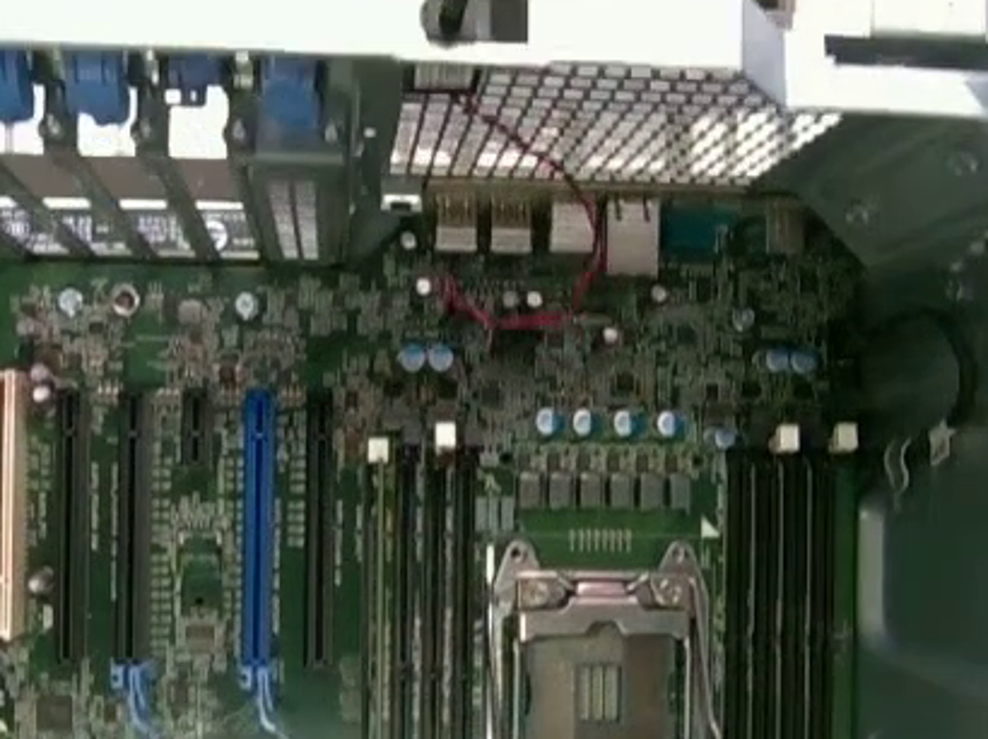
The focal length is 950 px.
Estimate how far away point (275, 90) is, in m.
0.20
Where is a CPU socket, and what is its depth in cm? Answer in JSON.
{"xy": [603, 723], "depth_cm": 32.2}
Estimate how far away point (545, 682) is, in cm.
32.1
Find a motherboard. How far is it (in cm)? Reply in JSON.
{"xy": [287, 547], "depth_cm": 32.0}
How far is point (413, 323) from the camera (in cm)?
32.3
